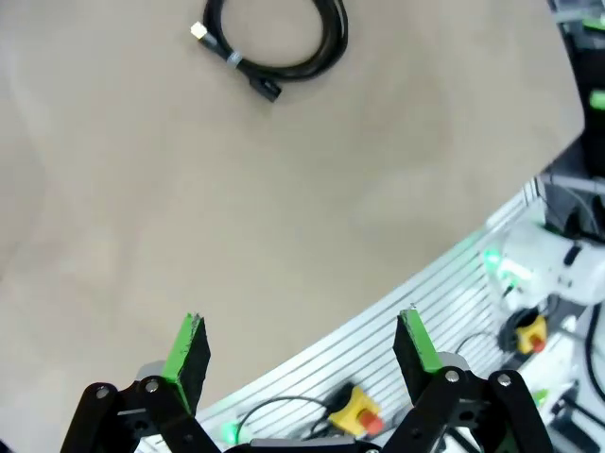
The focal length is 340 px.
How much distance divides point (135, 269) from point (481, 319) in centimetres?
73.6

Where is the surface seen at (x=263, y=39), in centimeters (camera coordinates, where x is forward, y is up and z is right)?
(31.6, 20.1, -4.0)

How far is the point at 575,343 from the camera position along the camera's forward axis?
851mm

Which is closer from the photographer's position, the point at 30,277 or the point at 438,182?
the point at 30,277

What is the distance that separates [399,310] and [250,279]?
14.53 inches

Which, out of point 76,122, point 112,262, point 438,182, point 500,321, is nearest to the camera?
point 76,122

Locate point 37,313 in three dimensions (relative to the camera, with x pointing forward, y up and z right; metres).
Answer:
(0.296, -0.092, -0.298)

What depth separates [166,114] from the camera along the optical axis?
30.5cm

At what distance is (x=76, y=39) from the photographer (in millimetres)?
254

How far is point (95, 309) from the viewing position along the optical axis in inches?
12.54

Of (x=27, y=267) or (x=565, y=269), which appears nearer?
(x=27, y=267)

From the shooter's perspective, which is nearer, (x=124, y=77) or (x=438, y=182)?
(x=124, y=77)

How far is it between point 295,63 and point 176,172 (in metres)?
0.17

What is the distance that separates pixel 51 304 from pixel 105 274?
81 millimetres

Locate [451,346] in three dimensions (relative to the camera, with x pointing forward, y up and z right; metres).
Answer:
(0.705, -0.263, 0.343)

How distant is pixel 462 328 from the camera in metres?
0.70

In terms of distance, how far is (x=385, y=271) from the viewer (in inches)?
16.51

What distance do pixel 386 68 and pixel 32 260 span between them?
45.3 centimetres

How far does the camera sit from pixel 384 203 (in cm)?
39.8

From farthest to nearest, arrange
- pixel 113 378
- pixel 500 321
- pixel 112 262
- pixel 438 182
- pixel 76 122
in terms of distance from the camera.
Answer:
pixel 500 321
pixel 438 182
pixel 113 378
pixel 112 262
pixel 76 122

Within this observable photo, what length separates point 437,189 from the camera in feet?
1.38

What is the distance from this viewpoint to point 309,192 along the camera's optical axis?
36.7 centimetres

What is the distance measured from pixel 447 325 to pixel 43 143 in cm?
77.1
